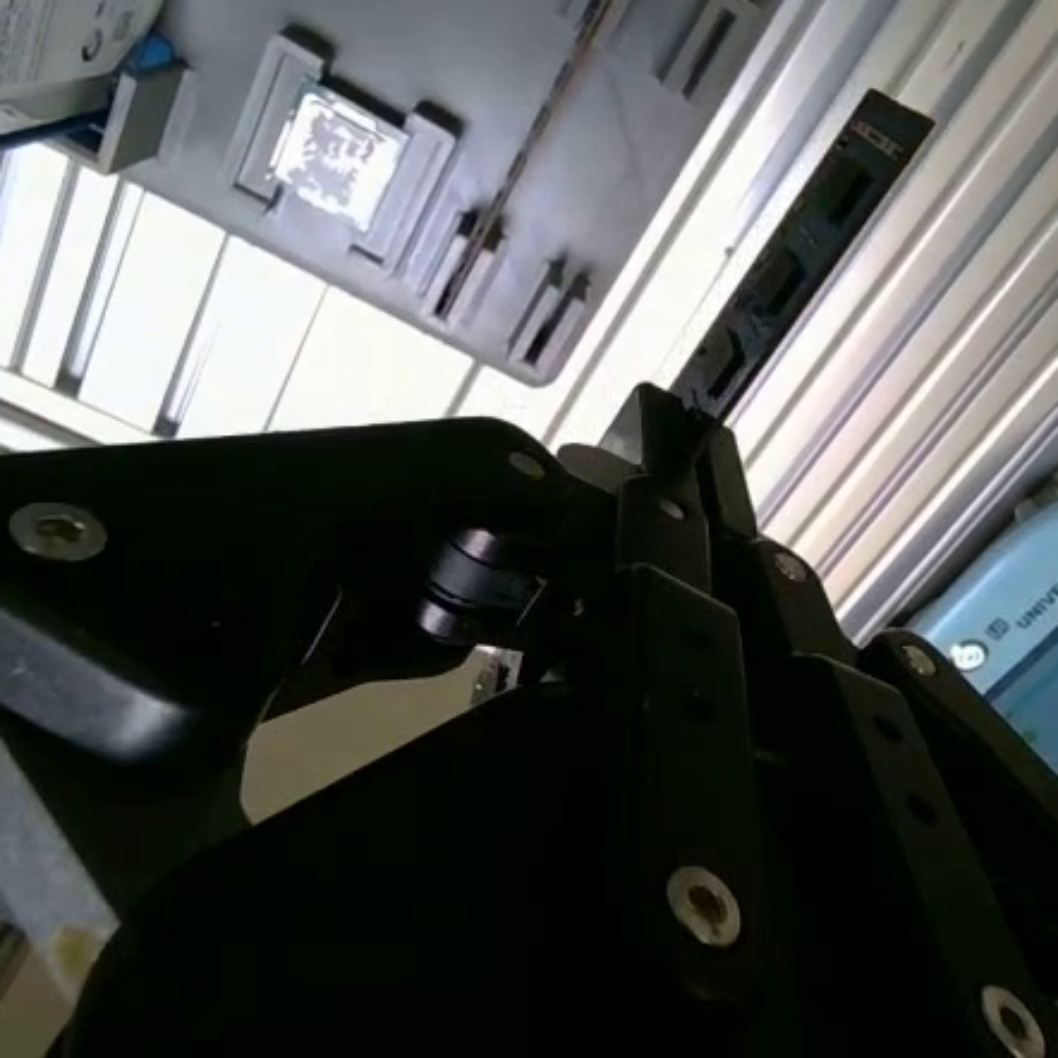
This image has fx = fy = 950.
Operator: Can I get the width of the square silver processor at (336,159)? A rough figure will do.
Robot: Side to side, the width of the square silver processor at (336,159) is about 0.04m.
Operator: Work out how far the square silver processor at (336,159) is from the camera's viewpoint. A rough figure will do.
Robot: Seen from the camera, the square silver processor at (336,159) lies at a depth of 0.32m.
